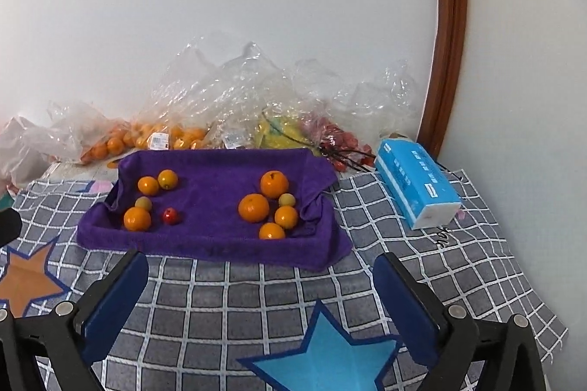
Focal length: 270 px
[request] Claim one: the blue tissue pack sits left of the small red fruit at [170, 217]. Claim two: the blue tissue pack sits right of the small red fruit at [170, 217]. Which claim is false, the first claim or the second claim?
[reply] the first claim
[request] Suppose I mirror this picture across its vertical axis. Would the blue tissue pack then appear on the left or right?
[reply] left
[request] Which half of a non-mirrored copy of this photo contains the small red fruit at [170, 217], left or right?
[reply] left
